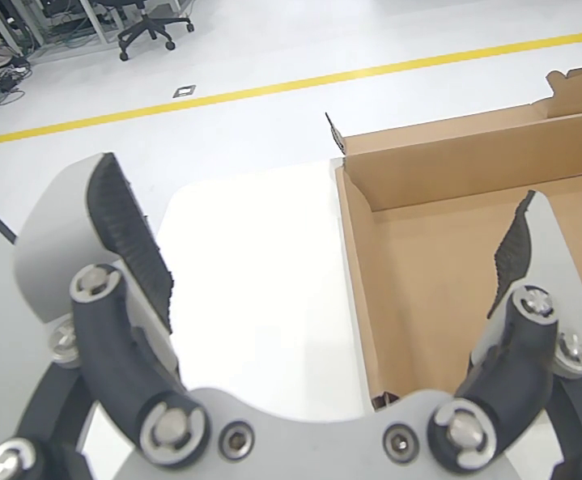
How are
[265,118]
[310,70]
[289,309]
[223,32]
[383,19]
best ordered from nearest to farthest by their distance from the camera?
[289,309], [265,118], [310,70], [383,19], [223,32]

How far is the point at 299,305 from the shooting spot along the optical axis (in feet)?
1.20

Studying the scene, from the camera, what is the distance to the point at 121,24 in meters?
2.96

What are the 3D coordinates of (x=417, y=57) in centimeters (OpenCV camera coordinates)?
(68.5, -97.9, 193.3)

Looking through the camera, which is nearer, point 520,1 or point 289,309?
point 289,309

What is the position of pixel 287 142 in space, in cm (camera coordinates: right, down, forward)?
(-1.6, -43.1, 170.2)

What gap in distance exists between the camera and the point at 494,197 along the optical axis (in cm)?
37.5

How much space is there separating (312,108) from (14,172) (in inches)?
62.54

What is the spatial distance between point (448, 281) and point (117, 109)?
2384 mm

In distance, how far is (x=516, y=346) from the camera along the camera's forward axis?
0.242 ft

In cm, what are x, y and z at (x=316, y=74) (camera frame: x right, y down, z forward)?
(13.5, -91.5, 203.9)

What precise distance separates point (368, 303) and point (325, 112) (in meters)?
1.66

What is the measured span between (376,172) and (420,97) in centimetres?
154.9

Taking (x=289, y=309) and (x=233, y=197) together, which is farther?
(x=233, y=197)

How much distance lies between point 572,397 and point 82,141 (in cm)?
240.8

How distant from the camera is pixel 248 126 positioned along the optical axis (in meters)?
1.85

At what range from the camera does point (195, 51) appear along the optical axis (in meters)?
2.56

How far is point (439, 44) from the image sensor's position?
196.8cm

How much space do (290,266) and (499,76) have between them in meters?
1.81

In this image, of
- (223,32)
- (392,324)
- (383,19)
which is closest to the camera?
(392,324)

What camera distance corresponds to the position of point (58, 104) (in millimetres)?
2478

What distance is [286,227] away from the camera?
0.43 meters

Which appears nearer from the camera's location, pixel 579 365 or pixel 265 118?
pixel 579 365
